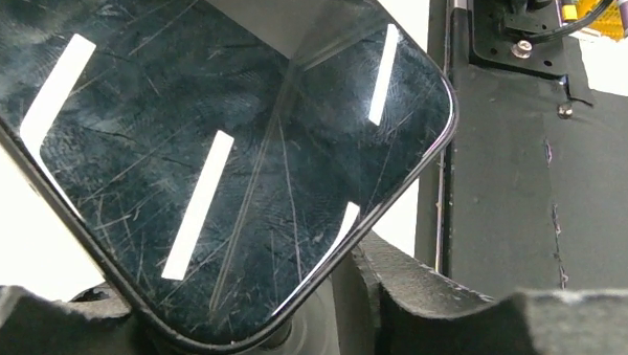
Query: closer to camera: point (624, 302) or point (379, 86)?
Result: point (624, 302)
Query: Say the depth of point (162, 34). (in cm) No need to be exact. Leave out the unit.
Result: 7
Query: Along the viewing direction, how far away is point (265, 227)? (in cm) No need to be exact. Leave out the unit.
Result: 6
Query: If I drew a straight line from point (265, 227) to point (379, 86), how long would it be? (in cm) No need to be exact. Leave out the unit.
Result: 3
Query: Can you tell how far point (245, 162) is from the camera? (in cm) No need to be exact. Leave out the unit.
Result: 7
Query: Find the distance between point (448, 107) and the camera. (in cm) No need to be exact. Leave out the unit.
Result: 8
Query: I'd like the distance from the camera to point (196, 20). (in cm) No need to be exact. Leave out the unit.
Result: 7
